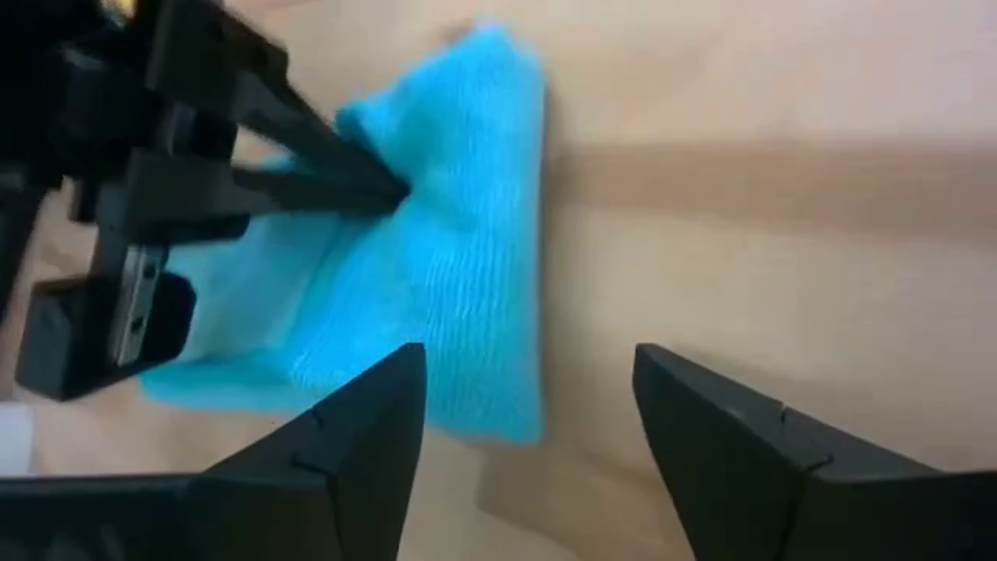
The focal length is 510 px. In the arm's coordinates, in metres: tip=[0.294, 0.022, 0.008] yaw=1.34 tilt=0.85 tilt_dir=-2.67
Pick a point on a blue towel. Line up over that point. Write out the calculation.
Blue towel: at (334, 287)
Where the gripper would land: (584, 371)
Offset right in the image ~ -0.087 m
Offset up in the image ~ 0.031 m
Image right, in the arm's axes = (cos(yaw), sin(yaw)) = (cos(1.34), sin(1.34)) = (0.229, 0.973)
Image up, in the arm's axes = (-sin(yaw), cos(yaw)) = (-0.973, 0.229)
Move = offset right * image right + offset up * image up = -0.087 * (0.229, 0.973) + 0.031 * (-0.973, 0.229) = (-0.050, -0.078) m
Goal = tip + move = (0.294, 0.022) + (-0.050, -0.078) = (0.244, -0.056) m
Length of the move = sqrt((-0.050)**2 + (-0.078)**2) = 0.093 m
Lined up already (within 0.02 m)? 0.093 >= 0.02, so no
